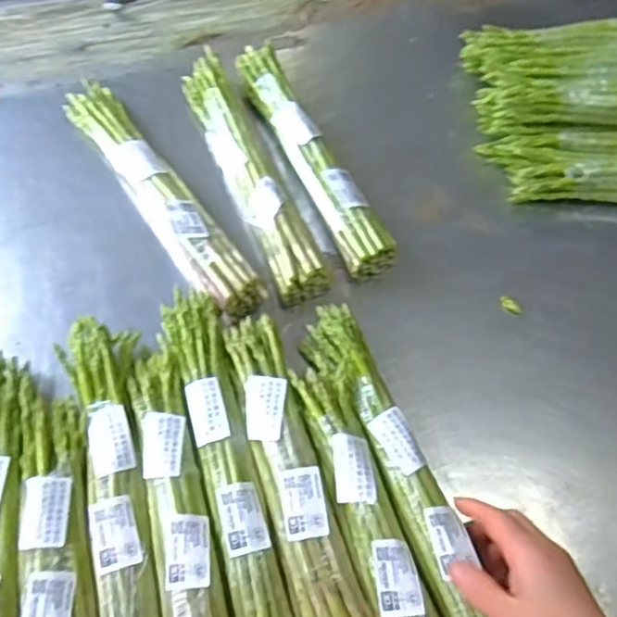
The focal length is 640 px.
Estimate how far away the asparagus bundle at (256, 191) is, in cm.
62.6
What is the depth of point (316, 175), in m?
0.619
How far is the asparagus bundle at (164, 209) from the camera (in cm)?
61.0
